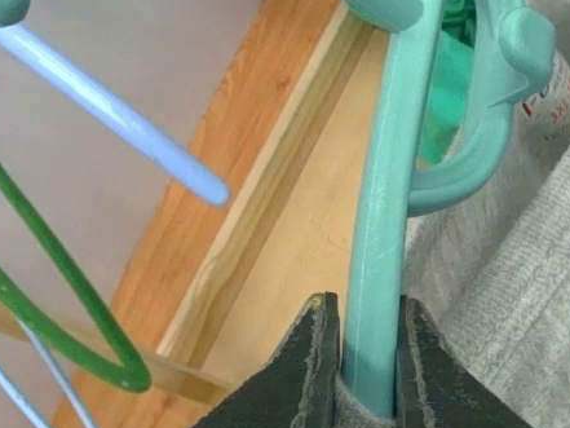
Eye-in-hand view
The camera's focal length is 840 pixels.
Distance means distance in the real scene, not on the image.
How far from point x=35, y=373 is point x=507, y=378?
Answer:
approx. 0.752 m
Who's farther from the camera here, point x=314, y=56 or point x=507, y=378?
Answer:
point x=314, y=56
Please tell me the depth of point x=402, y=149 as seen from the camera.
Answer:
approx. 0.127 m
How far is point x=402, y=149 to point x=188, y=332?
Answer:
approx. 0.666 m
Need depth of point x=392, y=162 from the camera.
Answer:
approx. 0.127 m
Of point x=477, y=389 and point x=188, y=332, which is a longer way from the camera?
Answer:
point x=188, y=332
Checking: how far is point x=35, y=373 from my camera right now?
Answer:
approx. 0.854 m
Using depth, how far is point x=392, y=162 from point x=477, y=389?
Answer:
approx. 0.041 m
